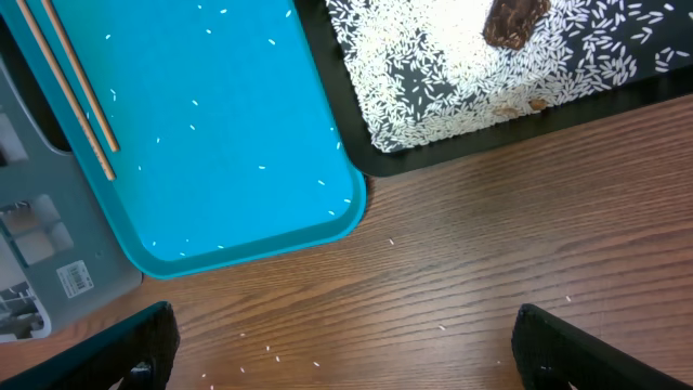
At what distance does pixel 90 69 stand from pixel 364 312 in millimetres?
365

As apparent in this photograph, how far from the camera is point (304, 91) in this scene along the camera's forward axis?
0.29 metres

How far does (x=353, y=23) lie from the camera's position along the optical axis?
0.26 metres

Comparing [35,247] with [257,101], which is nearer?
[257,101]

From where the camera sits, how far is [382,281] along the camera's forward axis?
0.33 m

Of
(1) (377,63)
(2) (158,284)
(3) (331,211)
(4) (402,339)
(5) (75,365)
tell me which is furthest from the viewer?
(2) (158,284)

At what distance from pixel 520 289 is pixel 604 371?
0.25m

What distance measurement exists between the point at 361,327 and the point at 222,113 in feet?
0.80

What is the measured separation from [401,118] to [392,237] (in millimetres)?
104

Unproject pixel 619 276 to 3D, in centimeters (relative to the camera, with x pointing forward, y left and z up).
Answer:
(26.3, -20.8, -6.3)

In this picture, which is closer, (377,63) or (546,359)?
(546,359)

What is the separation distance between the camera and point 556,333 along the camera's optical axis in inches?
3.00

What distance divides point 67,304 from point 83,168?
0.468 feet

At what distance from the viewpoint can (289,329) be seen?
380mm

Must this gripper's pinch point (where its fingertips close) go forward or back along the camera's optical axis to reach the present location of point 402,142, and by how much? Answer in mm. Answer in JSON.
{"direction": "forward", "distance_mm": 184}

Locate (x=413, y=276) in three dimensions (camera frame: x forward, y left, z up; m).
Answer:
(0.315, -0.062, -0.075)

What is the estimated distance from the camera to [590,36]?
0.725 feet

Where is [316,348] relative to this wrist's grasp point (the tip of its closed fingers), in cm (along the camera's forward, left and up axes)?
(28.2, 2.9, -13.1)

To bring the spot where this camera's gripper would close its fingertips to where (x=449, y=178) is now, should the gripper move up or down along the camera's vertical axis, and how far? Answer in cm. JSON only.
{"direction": "up", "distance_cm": 4.7}

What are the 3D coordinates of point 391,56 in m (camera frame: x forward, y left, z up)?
(0.261, -0.036, 0.102)

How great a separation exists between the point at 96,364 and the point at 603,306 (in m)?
0.33

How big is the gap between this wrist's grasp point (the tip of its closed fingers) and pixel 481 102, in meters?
0.21

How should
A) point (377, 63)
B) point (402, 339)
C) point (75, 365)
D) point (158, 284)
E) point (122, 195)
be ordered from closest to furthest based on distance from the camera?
point (75, 365), point (377, 63), point (402, 339), point (122, 195), point (158, 284)

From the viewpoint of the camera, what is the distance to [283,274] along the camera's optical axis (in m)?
0.36

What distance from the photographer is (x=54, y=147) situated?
0.37m

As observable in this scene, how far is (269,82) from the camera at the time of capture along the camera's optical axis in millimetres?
297

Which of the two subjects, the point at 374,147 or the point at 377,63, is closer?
the point at 377,63
